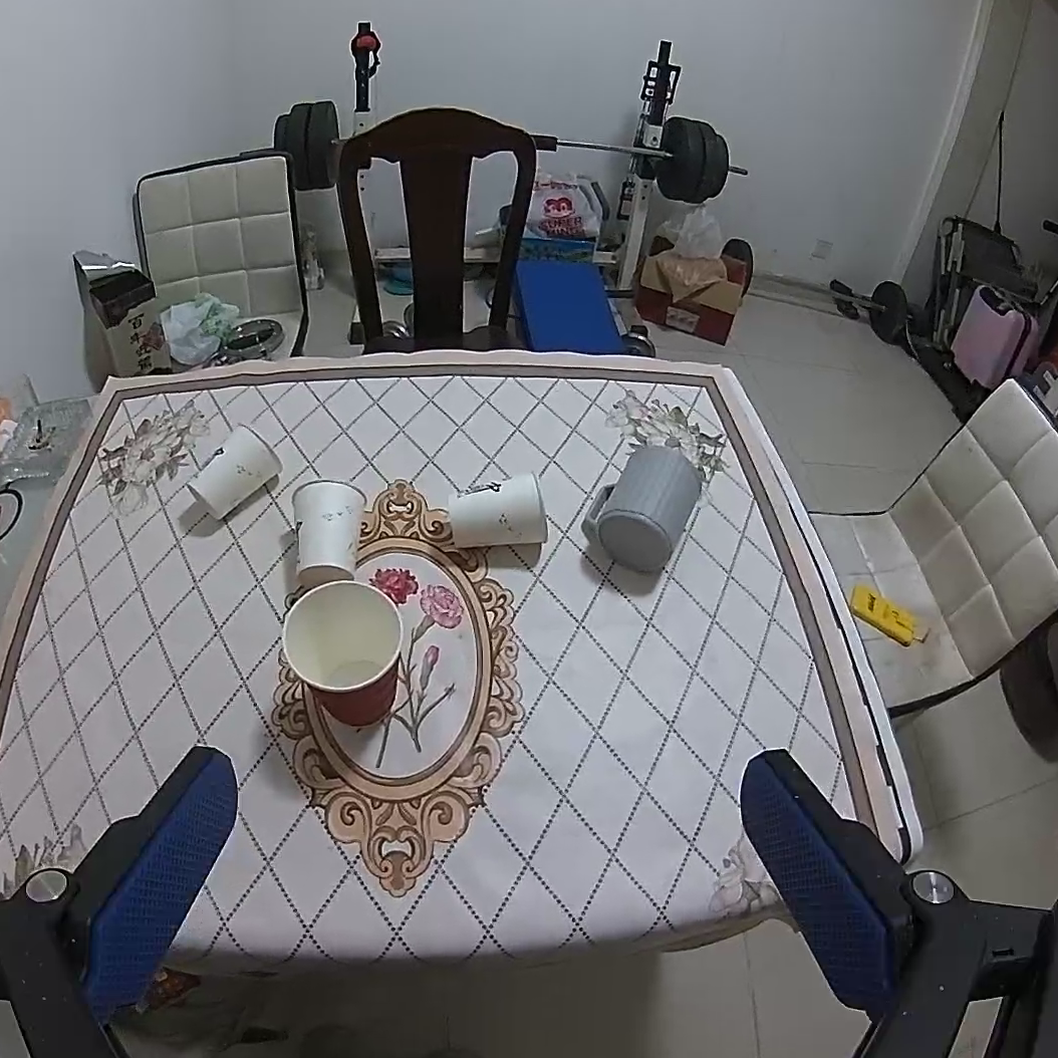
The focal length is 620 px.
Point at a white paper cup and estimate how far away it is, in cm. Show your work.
Location: (327, 531)
Edge pixels: (296, 536), (359, 532)
Apparent span = √((359 − 296)² + (536 − 532)²) = 63 px
Actual span ≈ 5.9 cm
Distance from the camera = focal length × actual span ÷ apparent span = 620 × 5.9 ÷ 63 = 58.1 cm
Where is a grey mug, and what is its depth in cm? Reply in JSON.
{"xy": [643, 509], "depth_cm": 55.4}
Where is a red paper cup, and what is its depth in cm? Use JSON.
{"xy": [347, 654], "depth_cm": 45.2}
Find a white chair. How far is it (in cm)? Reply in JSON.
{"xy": [995, 539], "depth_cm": 82.3}
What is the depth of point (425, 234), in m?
1.20
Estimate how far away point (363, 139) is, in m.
1.01
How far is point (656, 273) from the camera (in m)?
2.03
